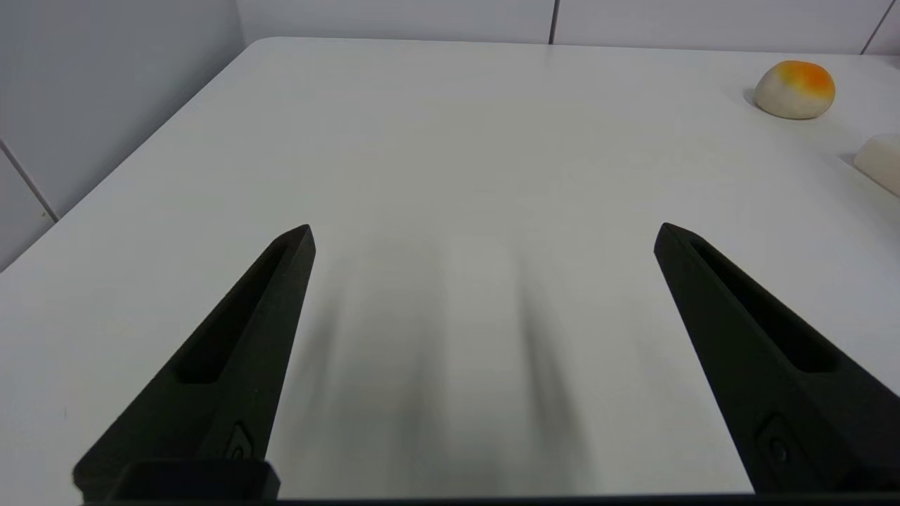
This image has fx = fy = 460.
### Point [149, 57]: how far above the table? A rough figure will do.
4 centimeters

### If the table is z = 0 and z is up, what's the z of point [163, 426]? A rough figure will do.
12 centimeters

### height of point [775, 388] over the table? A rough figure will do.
11 centimeters

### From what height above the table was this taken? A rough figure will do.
18 centimeters

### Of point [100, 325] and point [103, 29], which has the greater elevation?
point [103, 29]

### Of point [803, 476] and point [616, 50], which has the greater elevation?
point [803, 476]

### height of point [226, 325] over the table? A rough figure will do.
11 centimeters

